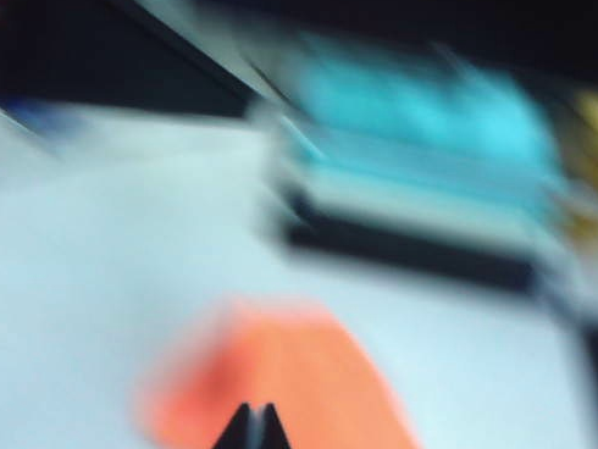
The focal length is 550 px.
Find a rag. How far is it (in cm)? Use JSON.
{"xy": [300, 380], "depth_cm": 46.8}
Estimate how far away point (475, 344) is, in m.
0.546
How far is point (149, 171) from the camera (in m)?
0.646
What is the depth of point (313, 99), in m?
0.610
